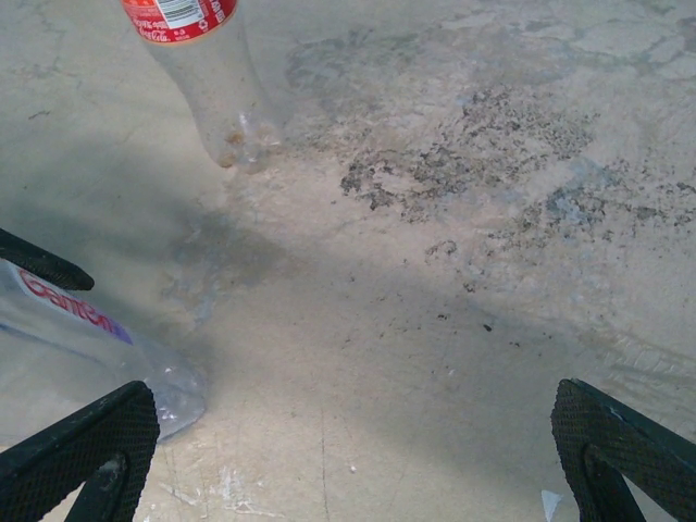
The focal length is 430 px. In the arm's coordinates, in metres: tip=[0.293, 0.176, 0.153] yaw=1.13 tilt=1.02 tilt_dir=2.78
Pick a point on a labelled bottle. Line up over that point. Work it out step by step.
Labelled bottle: pixel (194, 37)
Spot straight below the gripper: (392, 463)
Error right in the picture ≈ -0.092 m
Error up in the picture ≈ 0.203 m
Picture right, in the arm's axes = (cos(yaw), sin(yaw)) = (cos(1.13), sin(1.13)) = (0.427, 0.904)
Picture up, in the arm's axes = (-sin(yaw), cos(yaw)) = (-0.904, 0.427)
Move = error right * picture right + error up * picture up = -0.092 * (0.427, 0.904) + 0.203 * (-0.904, 0.427) = (-0.223, 0.004) m
Goal = tip + move = (0.293, 0.176) + (-0.223, 0.004) = (0.070, 0.180) m
Length of the move = sqrt((-0.223)^2 + 0.004^2) = 0.223 m
Already lined up (within 0.02 m)? 0.223 >= 0.02, so no
